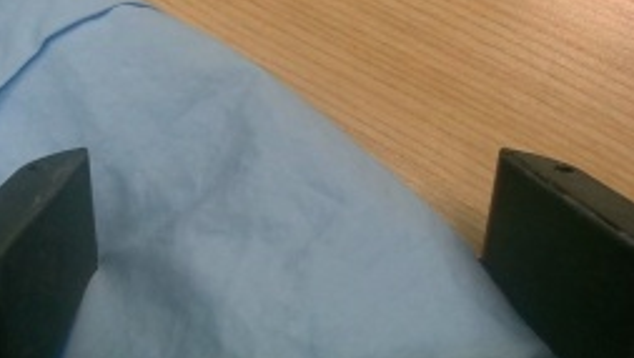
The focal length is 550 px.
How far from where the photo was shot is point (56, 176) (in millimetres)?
76

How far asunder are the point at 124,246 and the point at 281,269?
27mm

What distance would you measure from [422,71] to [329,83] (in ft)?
0.07

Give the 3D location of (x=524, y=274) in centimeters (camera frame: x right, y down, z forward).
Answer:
(3.0, 1.4, 8.6)

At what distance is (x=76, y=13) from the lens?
104 mm

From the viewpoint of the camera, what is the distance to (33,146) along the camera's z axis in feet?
0.31

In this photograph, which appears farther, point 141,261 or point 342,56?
point 342,56

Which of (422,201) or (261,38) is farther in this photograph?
(261,38)

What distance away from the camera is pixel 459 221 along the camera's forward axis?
108 mm

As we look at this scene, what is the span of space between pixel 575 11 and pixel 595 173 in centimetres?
4.4

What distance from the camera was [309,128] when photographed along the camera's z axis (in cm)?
9.8

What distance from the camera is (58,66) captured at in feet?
0.32

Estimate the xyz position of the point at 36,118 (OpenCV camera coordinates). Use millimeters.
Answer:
(-52, -11, 95)

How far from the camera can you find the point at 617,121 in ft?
0.41

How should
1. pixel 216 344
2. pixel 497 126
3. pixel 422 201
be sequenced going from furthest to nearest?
pixel 497 126
pixel 422 201
pixel 216 344

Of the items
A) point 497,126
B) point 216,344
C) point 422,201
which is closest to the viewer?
point 216,344

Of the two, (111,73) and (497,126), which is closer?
(111,73)

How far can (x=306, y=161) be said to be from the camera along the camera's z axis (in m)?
0.10

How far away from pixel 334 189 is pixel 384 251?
0.01m

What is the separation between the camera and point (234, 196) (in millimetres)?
92

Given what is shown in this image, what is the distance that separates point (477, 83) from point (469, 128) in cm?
1.2

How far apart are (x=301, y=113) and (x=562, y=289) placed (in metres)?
0.05

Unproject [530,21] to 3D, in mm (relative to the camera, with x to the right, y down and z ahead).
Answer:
(50, -38, 137)
